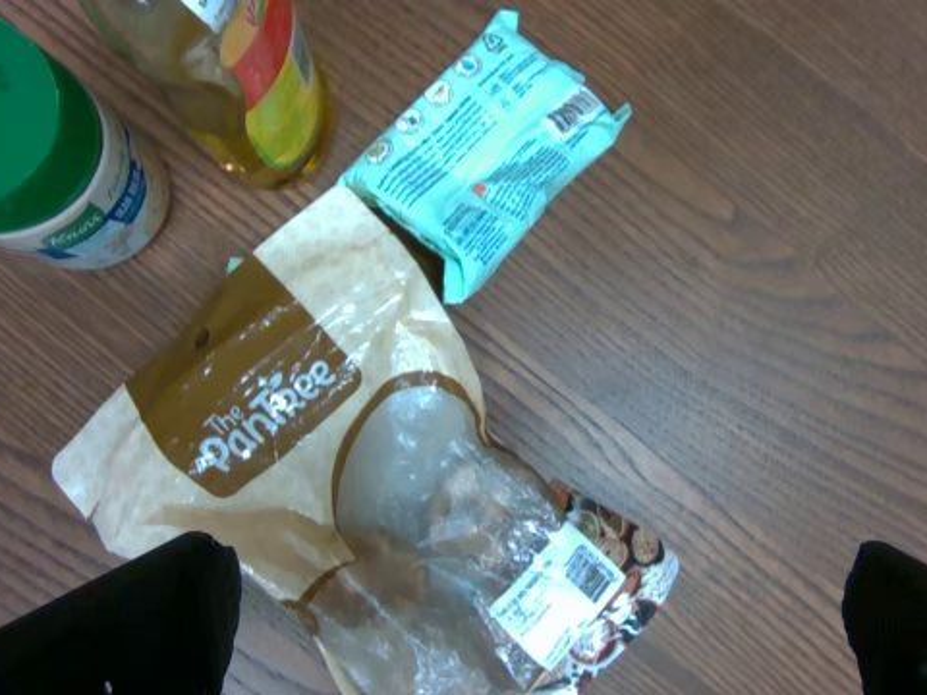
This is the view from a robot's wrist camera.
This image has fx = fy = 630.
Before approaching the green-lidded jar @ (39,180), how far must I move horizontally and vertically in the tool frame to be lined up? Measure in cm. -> left 15.5 centimetres / up 3.4 centimetres
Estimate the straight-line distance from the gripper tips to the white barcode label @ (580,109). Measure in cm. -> 23.8 centimetres
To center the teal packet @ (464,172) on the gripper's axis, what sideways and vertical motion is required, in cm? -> left 2.9 centimetres / up 2.1 centimetres
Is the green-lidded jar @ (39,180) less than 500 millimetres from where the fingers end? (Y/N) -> Y
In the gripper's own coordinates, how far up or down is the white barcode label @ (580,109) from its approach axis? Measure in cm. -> up 4.5 centimetres
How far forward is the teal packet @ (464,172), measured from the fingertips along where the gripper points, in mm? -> 205 millimetres
